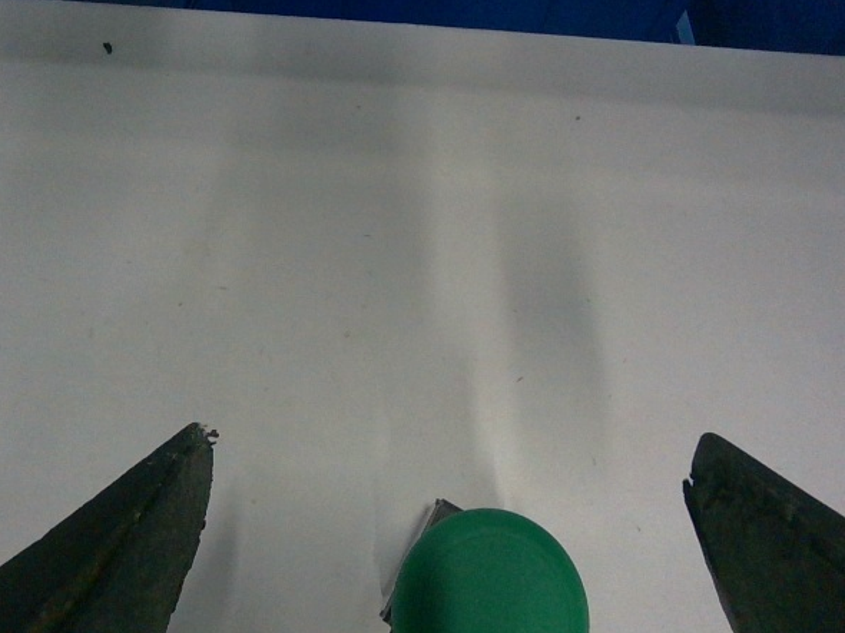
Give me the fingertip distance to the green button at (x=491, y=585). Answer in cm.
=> 2.6 centimetres
